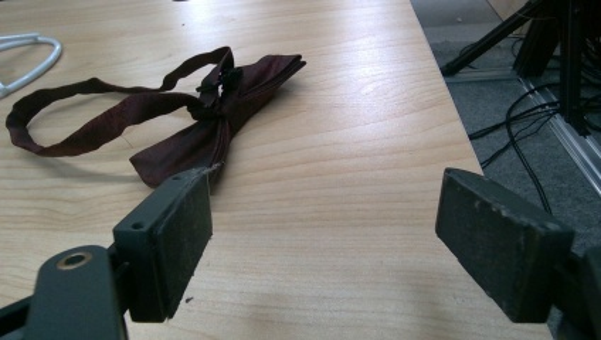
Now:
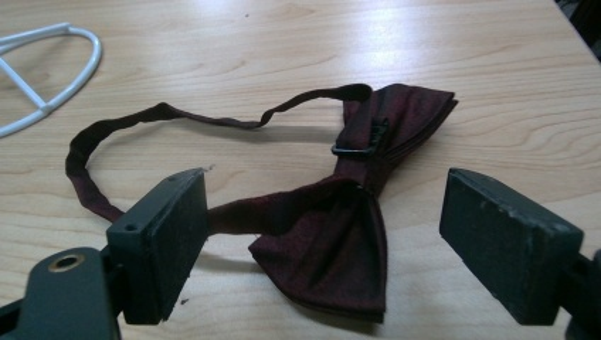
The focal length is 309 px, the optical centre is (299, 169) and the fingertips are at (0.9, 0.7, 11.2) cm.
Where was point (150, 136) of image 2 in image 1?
[84, 105]
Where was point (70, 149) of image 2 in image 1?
[12, 109]
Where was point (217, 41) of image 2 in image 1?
[155, 42]
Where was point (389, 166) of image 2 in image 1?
[244, 103]
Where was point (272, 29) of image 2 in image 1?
[201, 32]
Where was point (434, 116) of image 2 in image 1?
[282, 70]
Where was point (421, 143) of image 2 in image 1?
[272, 89]
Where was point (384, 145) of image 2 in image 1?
[241, 89]
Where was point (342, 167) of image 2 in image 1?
[202, 98]
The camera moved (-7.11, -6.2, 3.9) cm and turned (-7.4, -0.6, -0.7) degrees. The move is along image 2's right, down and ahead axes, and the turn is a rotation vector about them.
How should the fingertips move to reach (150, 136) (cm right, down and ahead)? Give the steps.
Match in image 1: (84, 105)
Lens distortion: small
Corrected for the turn = (84, 105) rotated by (7.4, 0.6, 0.7) degrees = (82, 60)
Disparity in y = 60 - 136 = -76 px
Pixels from centre = 60 - 169 = -109 px
Depth = (focal length · move down - pixels from centre · move ahead) / disparity = (309 · (-6.2) - (-109) · 3.9) / (-76) = (-1915.8 - (-425.1)) / (-76) = -1490.7 / (-76) = 19.6 cm
Right of the camera = (x - centre x) · depth / focal length = (150 - 299) · 19.6 / 309 = -9.5 cm
Down from the camera = (y - centre y) · depth / focal length = (136 - 169) · 19.6 / 309 = -2.1 cm
Offset = (right, down, depth) - fingertips = (-9.5, -2.1, 19.6) - (0.9, 0.7, 11.2) = (-10.4, -2.8, 8.4) cm
If I closed now, would that point be between the fingertips? no
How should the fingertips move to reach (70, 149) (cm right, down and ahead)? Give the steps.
Match in image 1: (12, 109)
Lens distortion: small
Corrected for the turn = (12, 109) rotated by (7.4, 0.6, 0.7) degrees = (9, 63)
Disparity in y = 63 - 149 = -86 px
Pixels from centre = 63 - 169 = -106 px
Depth = (focal length · move down - pixels from centre · move ahead) / disparity = (309 · (-6.2) - (-106) · 3.9) / (-86) = (-1915.8 - (-413.4)) / (-86) = -1502.4 / (-86) = 17.5 cm
Right of the camera ≈ -13.1 cm
Down from the camera ≈ -1.2 cm
Offset = (right, down, depth) - fingertips = (-13.1, -1.2, 17.5) - (0.9, 0.7, 11.2) = (-14.0, -1.9, 6.3) cm
If I closed now, would that point be between the fingertips? no
